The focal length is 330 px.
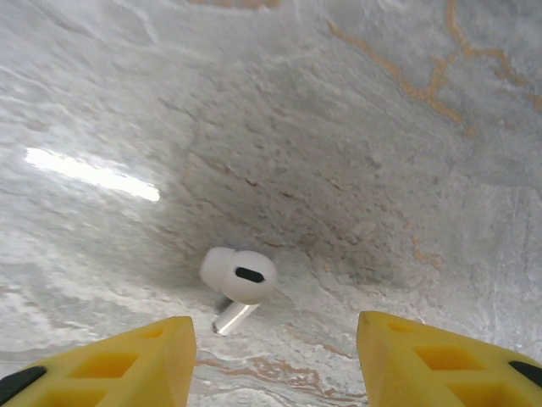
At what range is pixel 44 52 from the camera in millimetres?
80

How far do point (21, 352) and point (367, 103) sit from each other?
0.145 metres

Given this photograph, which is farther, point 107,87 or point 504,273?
point 504,273

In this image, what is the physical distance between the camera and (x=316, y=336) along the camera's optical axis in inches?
4.59

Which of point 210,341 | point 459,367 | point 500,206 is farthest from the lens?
point 210,341

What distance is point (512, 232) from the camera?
10.0cm

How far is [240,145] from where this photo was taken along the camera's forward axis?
0.295ft

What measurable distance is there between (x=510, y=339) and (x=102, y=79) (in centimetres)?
15.5

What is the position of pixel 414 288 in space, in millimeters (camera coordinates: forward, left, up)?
(109, -47, -28)

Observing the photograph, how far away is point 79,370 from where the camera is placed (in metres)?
0.065

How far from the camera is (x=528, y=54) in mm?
81

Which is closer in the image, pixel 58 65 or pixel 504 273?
pixel 58 65

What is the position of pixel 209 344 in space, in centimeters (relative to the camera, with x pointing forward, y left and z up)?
(11.8, 2.3, -5.1)

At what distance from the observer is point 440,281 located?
107 mm

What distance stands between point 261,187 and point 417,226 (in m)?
0.049

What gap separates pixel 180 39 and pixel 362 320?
0.085 m

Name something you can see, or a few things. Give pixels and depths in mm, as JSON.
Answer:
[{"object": "earbud", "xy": [240, 278], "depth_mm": 92}, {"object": "marble table", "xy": [381, 127], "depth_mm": 88}]

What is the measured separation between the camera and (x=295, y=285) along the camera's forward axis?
0.108 m
